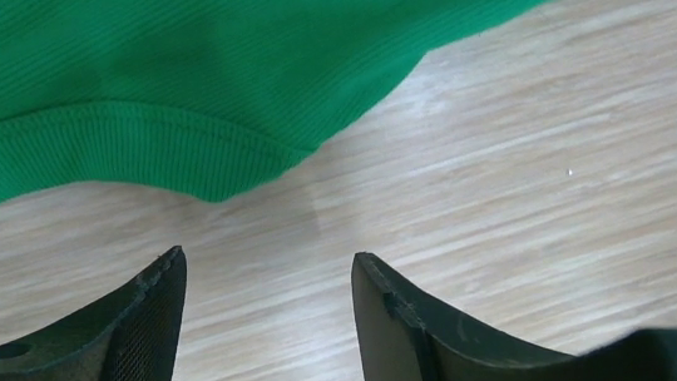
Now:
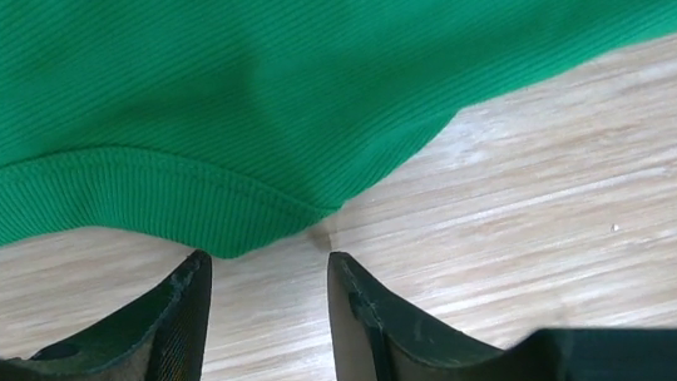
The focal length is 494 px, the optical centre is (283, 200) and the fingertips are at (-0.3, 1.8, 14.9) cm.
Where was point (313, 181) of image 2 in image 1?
[291, 124]
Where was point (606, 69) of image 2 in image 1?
[551, 21]
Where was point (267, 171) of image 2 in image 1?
[247, 115]
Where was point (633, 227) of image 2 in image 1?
[586, 171]
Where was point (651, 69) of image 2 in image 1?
[591, 21]
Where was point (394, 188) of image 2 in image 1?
[367, 138]
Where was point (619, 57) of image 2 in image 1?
[563, 9]
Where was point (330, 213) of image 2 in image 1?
[308, 155]
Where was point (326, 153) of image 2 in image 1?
[303, 101]
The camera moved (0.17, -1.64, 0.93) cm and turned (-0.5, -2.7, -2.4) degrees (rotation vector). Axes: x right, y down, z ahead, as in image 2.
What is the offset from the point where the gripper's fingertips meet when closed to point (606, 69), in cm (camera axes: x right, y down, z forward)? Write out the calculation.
Same point in image 1: (551, 21)
Lens distortion: small
Corrected for the turn = (551, 21) rotated by (0.5, 2.7, 2.4) degrees = (591, 23)
Shift in y = 23 - 69 = -46 px
Pixels from centre = 23 - 200 = -177 px
Depth = (focal length · move down - pixels from centre · move ahead) / shift = (494 · (-1.64) - (-177) · 0.93) / (-46) = (-810.16 - (-164.61)) / (-46) = -645.55 / (-46) = 14.0 cm
Right of the camera ≈ 9.3 cm
Down from the camera ≈ -3.8 cm
From the fingertips = (right, down, depth) - fingertips = (9.3, -3.8, 14.0) - (-0.3, 1.8, 14.9) = (9.6, -5.6, -0.9) cm
Would the fingertips close on that exact spot? no
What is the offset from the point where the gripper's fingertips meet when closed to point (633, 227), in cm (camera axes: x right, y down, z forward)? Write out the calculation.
Same point in image 1: (586, 171)
Lens distortion: small
Corrected for the turn = (586, 171) rotated by (0.5, 2.7, 2.4) degrees = (620, 179)
Shift in y = 179 - 227 = -48 px
Pixels from centre = 179 - 200 = -21 px
Depth = (focal length · move down - pixels from centre · move ahead) / shift = (494 · (-1.64) - (-21) · 0.93) / (-48) = (-810.16 - (-19.53)) / (-48) = -790.63 / (-48) = 16.5 cm
Right of the camera ≈ 11.9 cm
Down from the camera ≈ 0.9 cm
From the fingertips = (right, down, depth) - fingertips = (11.9, 0.9, 16.5) - (-0.3, 1.8, 14.9) = (12.2, -0.9, 1.6) cm
Would the fingertips close on that exact spot? no
